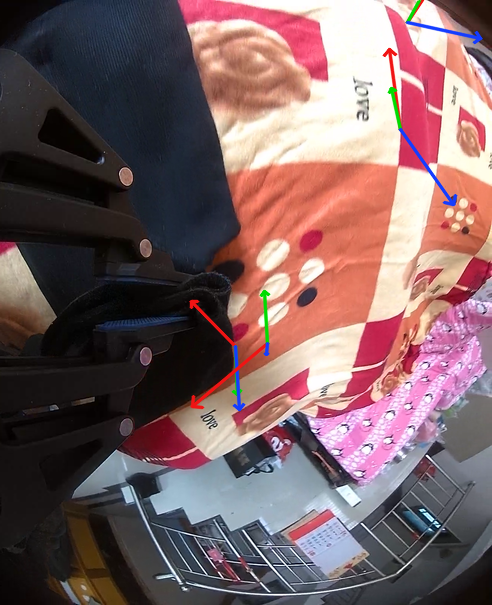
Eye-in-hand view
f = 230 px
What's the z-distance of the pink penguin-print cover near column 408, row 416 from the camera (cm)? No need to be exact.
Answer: Around 76 centimeters.
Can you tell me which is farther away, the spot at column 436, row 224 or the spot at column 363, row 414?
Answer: The spot at column 363, row 414.
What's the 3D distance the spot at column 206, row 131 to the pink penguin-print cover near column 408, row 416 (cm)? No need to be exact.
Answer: Around 118 centimeters.
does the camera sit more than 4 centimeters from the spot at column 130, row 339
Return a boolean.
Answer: True
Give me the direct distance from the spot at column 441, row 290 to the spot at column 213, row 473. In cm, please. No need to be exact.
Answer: Around 200 centimeters.
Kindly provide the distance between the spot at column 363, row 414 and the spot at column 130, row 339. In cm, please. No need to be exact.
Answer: Around 104 centimeters.
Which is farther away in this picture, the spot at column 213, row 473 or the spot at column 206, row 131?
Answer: The spot at column 213, row 473.
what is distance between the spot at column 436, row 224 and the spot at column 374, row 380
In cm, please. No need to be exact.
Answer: Around 44 centimeters.
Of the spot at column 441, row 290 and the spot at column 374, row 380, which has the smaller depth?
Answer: The spot at column 374, row 380.
